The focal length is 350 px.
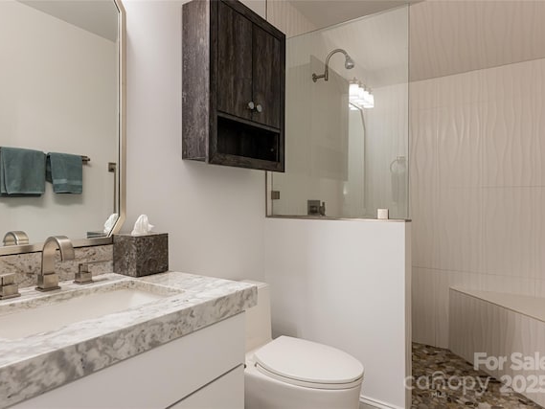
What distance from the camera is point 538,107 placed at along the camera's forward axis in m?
2.57

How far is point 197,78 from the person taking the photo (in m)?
1.56

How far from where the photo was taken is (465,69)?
2.76 m

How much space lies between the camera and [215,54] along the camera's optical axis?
5.04ft

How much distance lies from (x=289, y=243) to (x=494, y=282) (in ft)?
5.53

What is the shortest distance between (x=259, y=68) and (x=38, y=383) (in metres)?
1.59

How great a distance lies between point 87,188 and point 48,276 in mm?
342

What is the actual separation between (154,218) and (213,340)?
2.34 feet

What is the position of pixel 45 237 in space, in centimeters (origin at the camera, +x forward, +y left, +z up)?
(112, 73, -10)

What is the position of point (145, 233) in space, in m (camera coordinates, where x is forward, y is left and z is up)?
(1.33, 0.48, -0.11)

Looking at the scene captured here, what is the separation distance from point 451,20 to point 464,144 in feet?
3.01

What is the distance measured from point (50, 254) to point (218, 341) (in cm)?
58

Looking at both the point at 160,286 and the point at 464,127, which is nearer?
the point at 160,286

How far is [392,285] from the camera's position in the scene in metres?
1.80

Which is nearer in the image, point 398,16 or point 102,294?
point 102,294

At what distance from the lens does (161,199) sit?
1.54m

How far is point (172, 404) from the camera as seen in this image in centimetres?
85

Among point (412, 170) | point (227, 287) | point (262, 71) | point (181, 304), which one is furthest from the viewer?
point (412, 170)

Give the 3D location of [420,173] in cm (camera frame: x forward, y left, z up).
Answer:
(299, -124, 26)

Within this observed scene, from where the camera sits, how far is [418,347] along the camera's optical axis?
2869 mm

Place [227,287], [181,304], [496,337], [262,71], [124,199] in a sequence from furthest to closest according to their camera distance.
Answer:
[496,337] > [262,71] > [124,199] > [227,287] > [181,304]

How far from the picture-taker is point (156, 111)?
1517mm

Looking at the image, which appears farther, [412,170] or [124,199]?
[412,170]
